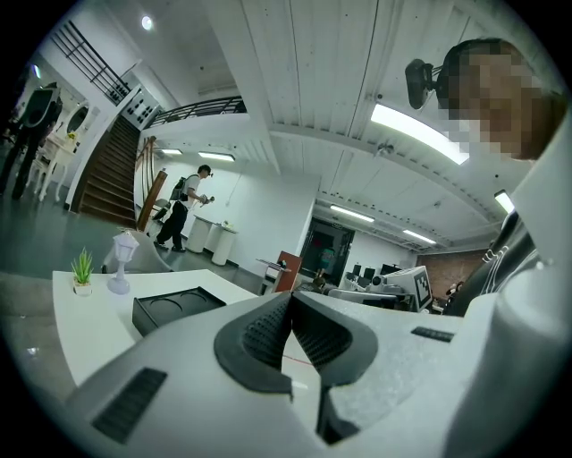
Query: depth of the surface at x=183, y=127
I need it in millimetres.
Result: 2348 mm
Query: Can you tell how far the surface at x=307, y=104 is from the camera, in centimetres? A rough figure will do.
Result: 141 cm
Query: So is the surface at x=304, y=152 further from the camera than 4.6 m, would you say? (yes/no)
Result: no
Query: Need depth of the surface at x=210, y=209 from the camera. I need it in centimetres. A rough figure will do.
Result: 312 cm
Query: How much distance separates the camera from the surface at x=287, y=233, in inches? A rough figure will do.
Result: 113 in
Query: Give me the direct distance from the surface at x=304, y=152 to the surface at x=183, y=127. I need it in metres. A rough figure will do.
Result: 3.02 m
